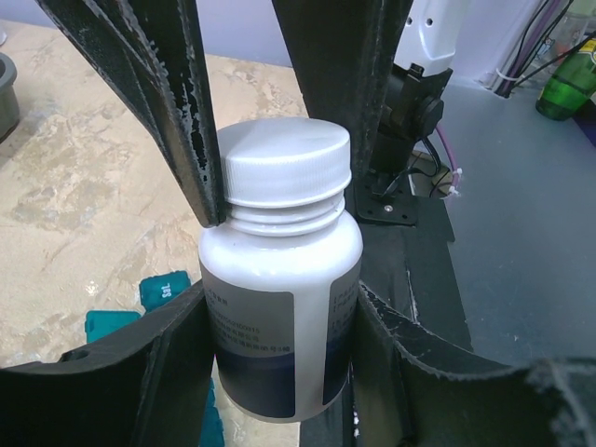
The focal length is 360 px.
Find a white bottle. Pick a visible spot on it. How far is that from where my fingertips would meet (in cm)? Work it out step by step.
Where the fingertips would meet: pixel (283, 286), depth ≈ 14.8 cm
White bottle: pixel (280, 265), depth ≈ 9.1 cm
Ahead = object depth - fingertip depth = 9.1 - 14.8 = -5.7 cm
Right of the fingertips ≈ 0.2 cm
Down from the fingertips ≈ -1.5 cm
Straight-line distance = √(ahead² + right² + down²) = √((-5.7)² + 0.2² + (-1.5)²) = 5.9 cm
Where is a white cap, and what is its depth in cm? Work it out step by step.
Position in the image: (280, 162)
Edges: (223, 166), (349, 157)
Apparent span = √((349 - 223)² + (166 - 157)²) = 126 px
Actual span ≈ 3.1 cm
Distance = focal length · actual span / apparent span = 360 · 3.1 / 126 = 8.9 cm
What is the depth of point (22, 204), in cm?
35.9
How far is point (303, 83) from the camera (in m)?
0.115
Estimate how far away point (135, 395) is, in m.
0.071
